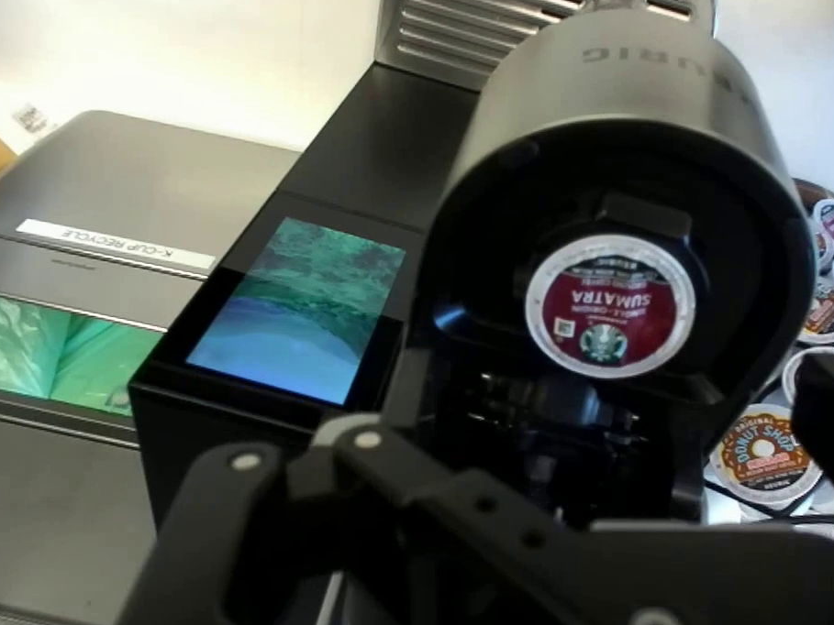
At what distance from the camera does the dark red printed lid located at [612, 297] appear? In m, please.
0.192
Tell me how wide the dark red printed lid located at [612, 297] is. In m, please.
0.048
